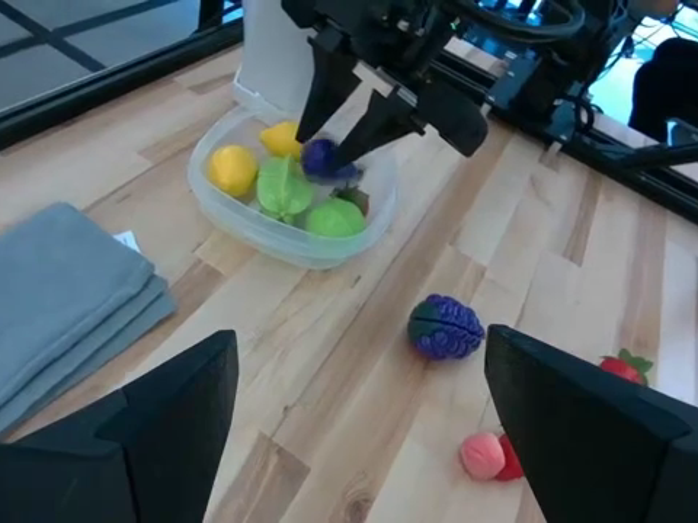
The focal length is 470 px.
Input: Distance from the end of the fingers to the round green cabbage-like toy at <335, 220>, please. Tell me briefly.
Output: Around 10.8 in to the round green cabbage-like toy at <335, 220>.
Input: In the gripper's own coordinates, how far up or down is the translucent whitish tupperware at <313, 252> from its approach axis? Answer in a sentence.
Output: For the arm to point straight at the translucent whitish tupperware at <313, 252>, its up/down shift in gripper coordinates is 2.3 in down.
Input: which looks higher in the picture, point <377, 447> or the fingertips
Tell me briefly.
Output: In the picture, the fingertips appear higher than point <377, 447>.
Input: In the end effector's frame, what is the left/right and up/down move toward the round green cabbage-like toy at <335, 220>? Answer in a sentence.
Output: Aligning the claw with the round green cabbage-like toy at <335, 220> in the gripper frame takes 0.2 in to the right and 1.5 in down.
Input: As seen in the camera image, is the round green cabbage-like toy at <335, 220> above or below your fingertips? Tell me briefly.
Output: The round green cabbage-like toy at <335, 220> appears above the fingertips in the camera image.
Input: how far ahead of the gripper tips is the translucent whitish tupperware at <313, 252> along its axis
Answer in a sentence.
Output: I'd say 9.7 in.
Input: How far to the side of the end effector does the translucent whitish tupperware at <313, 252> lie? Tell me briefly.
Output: 0.5 in to the left, approximately.
